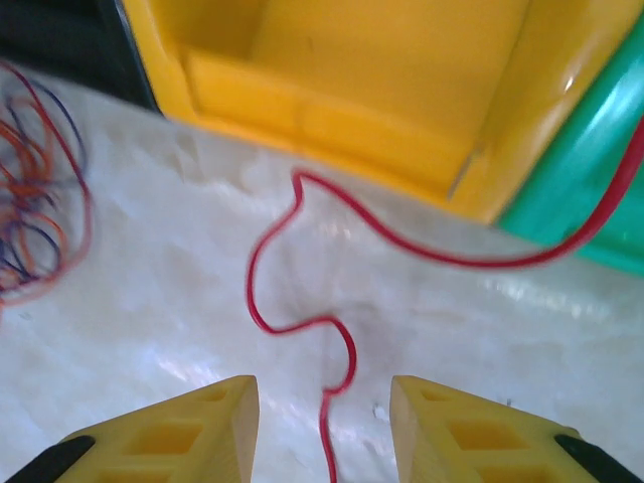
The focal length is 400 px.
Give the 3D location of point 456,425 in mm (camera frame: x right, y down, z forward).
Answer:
(24, 32, 70)

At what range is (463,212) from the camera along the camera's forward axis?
4.82 inches

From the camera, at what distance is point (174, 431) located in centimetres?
7.1

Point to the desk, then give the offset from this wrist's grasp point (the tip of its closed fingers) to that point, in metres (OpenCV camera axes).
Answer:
[151, 332], offset (-0.079, 0.005, 0.088)

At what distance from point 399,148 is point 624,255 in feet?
0.23

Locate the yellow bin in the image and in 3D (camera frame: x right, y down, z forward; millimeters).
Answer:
[343, 60], at (8, -73, 156)

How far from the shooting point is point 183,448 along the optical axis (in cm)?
7.1

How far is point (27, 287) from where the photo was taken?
0.638 ft

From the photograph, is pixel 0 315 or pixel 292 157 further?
pixel 0 315

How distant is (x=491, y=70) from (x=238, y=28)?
9.6 cm

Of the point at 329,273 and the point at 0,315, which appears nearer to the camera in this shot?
the point at 329,273

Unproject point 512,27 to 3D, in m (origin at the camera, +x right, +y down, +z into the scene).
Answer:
(0.070, -0.080, 0.143)

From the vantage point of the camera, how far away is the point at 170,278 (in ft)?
0.58

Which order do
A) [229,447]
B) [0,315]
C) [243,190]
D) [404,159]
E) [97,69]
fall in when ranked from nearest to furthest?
[229,447]
[404,159]
[97,69]
[243,190]
[0,315]

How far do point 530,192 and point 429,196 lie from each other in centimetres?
2.8

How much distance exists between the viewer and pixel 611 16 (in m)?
0.07

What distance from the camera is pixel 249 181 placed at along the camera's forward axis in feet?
0.56

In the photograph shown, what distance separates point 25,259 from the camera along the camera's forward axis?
0.631ft

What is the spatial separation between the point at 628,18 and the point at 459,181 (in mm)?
52

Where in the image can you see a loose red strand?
(251, 267)

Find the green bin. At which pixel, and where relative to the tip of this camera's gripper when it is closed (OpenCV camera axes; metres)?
(593, 131), offset (0.060, -0.061, -0.006)
